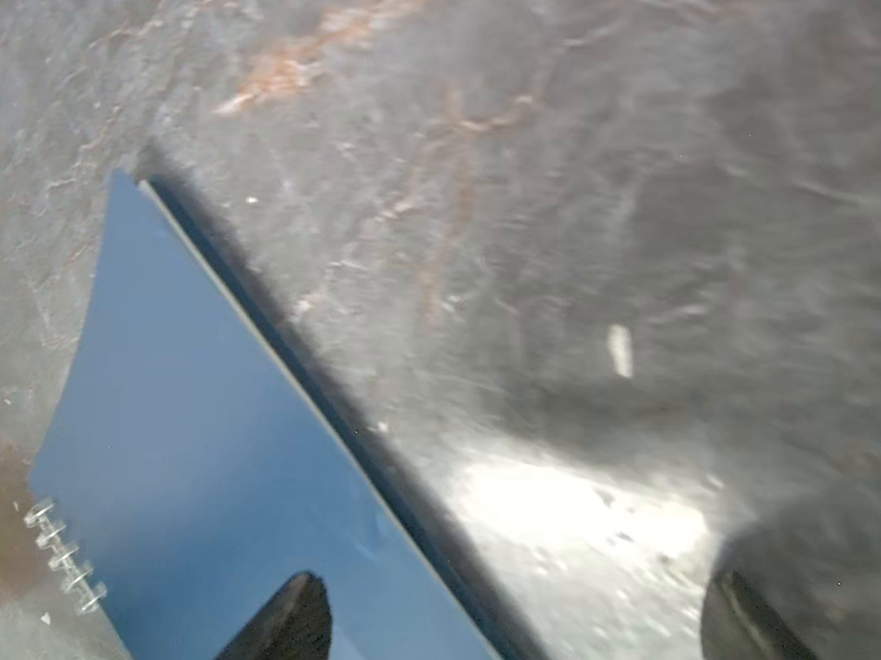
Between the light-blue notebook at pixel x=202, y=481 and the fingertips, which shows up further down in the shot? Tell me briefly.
In the shot, the fingertips appear further down.
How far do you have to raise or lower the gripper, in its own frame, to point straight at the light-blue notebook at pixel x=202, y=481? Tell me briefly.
It's 3.7 cm down in the gripper's frame.
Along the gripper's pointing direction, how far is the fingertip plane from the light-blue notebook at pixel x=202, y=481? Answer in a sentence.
Along the gripper's pointing direction, the light-blue notebook at pixel x=202, y=481 lies ahead of the fingertips by 6.2 cm.
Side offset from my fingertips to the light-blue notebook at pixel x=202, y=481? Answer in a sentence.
The lateral offset of the light-blue notebook at pixel x=202, y=481 from the gripper fingertips is 9.7 cm left.
